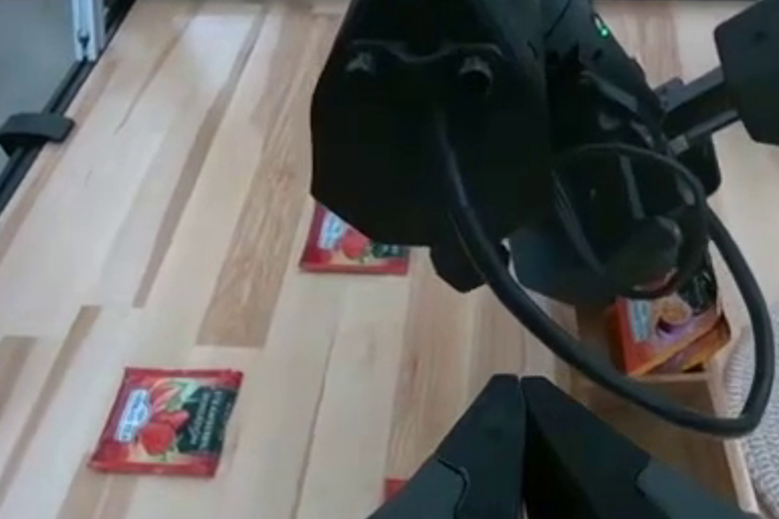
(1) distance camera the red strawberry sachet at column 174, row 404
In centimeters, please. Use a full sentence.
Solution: Along the camera's viewing axis, the red strawberry sachet at column 174, row 404 is 38.9 cm out.
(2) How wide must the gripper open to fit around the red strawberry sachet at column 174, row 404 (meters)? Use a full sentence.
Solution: The true width of the red strawberry sachet at column 174, row 404 is 0.071 m.
